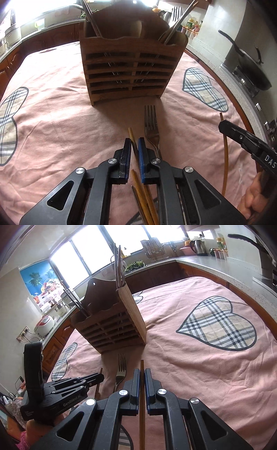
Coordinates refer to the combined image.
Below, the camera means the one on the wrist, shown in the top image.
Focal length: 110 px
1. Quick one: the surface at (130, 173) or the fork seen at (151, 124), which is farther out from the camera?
the fork seen at (151, 124)
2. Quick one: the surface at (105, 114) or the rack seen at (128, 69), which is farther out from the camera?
the surface at (105, 114)
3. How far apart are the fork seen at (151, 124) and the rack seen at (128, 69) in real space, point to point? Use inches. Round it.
4 in
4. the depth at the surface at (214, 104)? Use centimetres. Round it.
24 cm
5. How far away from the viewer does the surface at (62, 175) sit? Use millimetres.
101 mm
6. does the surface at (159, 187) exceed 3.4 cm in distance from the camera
yes
